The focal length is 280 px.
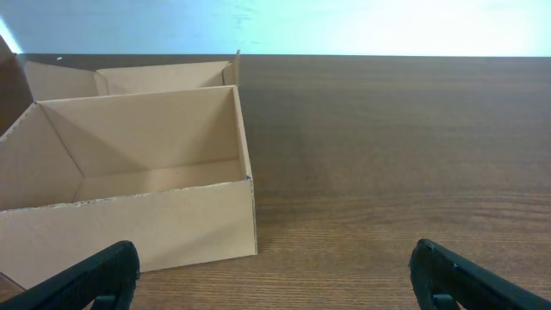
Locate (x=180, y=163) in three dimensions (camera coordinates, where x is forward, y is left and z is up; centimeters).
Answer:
(33.4, 11.4, -0.9)

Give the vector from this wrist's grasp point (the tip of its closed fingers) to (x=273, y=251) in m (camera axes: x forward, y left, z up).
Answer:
(0.162, 0.002, -0.054)

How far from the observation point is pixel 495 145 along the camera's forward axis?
0.37 meters

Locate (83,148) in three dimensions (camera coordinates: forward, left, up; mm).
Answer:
(299, 208, 8)

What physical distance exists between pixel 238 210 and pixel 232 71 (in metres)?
0.25

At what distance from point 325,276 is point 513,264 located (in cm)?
17.1

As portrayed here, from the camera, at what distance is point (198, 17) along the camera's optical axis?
55.1 centimetres

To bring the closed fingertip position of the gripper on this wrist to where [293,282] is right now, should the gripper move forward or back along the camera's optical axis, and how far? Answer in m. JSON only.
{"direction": "forward", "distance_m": 0.140}

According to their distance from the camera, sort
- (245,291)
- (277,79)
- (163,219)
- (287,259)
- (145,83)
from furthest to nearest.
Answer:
1. (277,79)
2. (145,83)
3. (287,259)
4. (245,291)
5. (163,219)

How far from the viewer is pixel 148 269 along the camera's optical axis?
23.8 cm

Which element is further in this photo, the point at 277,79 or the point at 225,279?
the point at 277,79

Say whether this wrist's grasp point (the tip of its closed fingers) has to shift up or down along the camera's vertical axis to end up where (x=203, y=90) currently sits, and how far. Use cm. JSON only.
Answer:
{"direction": "up", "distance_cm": 9.9}

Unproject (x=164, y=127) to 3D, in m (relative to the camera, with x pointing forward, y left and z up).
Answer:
(0.299, 0.119, 0.030)

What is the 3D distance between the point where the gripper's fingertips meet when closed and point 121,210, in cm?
13.3

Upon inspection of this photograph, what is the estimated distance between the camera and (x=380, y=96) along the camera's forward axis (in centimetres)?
46.6

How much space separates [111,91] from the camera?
0.39 metres

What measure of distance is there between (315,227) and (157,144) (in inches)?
7.64

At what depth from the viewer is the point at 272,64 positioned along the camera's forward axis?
1.828 ft

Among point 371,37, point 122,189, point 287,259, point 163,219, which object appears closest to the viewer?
point 163,219

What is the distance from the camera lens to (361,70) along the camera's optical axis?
0.54 m

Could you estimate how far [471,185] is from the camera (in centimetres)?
31.8

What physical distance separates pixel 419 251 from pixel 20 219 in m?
0.22

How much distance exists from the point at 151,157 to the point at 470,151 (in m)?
0.40

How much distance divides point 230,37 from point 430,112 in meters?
0.41

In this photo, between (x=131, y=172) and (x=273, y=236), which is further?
(x=131, y=172)

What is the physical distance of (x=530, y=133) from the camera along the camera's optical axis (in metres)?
0.39

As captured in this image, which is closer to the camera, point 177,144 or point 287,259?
point 287,259
